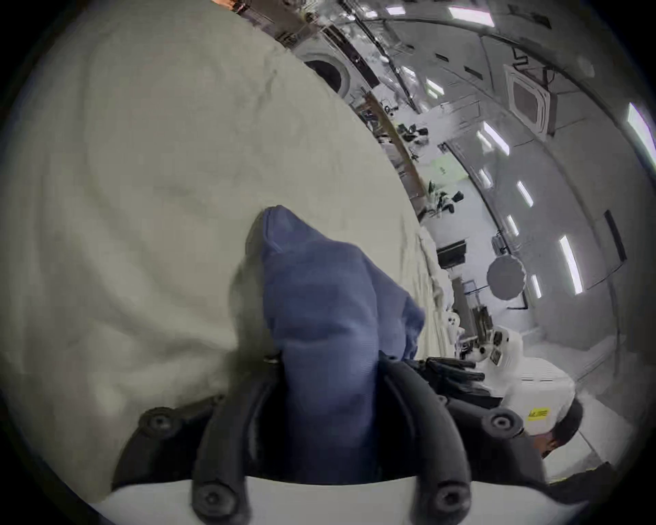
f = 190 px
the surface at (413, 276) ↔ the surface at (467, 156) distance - 8.7 m
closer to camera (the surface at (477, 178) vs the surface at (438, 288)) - the surface at (438, 288)
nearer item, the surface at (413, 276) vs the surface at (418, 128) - the surface at (413, 276)
